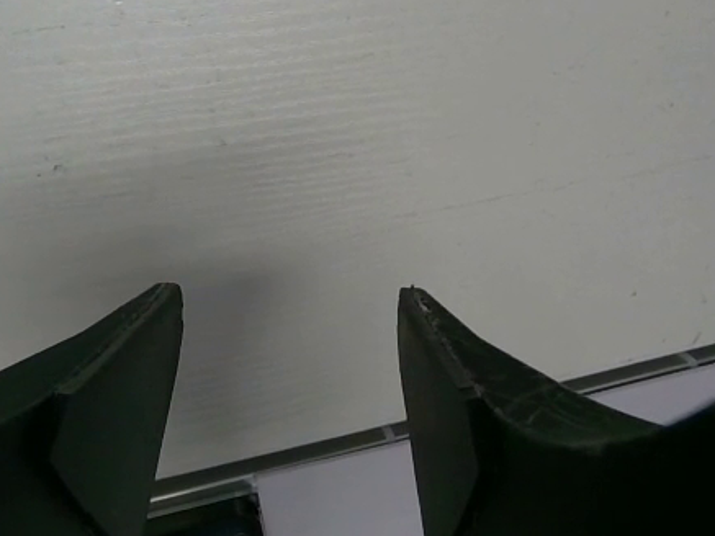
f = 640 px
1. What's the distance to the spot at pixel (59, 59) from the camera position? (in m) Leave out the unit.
0.195
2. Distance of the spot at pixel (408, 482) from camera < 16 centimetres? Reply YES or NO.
NO
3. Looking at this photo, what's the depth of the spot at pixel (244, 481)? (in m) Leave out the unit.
0.274
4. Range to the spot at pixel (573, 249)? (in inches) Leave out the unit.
10.9
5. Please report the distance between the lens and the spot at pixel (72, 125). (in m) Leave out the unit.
0.204
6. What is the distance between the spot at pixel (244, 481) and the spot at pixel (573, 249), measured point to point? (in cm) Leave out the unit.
16.9
